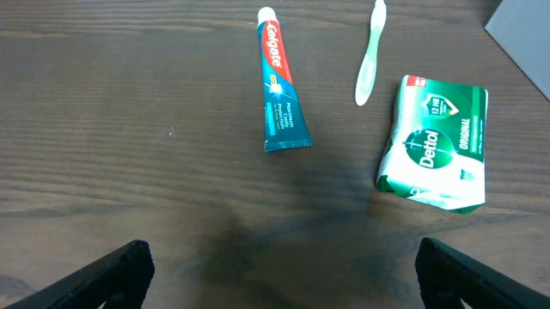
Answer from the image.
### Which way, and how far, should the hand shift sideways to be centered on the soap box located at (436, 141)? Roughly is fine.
right: 10 centimetres

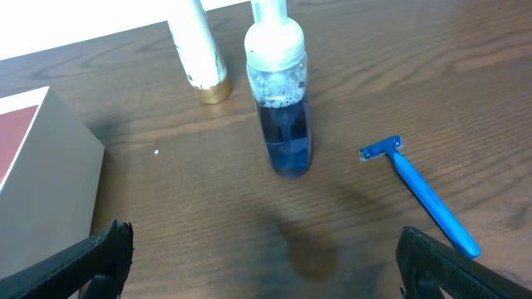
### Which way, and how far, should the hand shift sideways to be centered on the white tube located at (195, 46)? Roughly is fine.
left: 7 centimetres

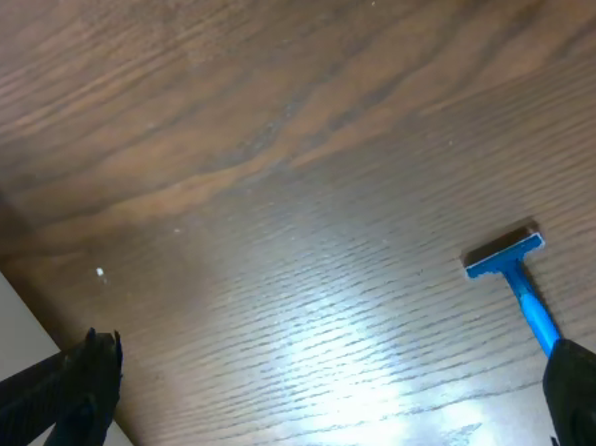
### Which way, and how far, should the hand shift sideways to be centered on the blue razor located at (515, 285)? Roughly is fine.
right: 9 centimetres

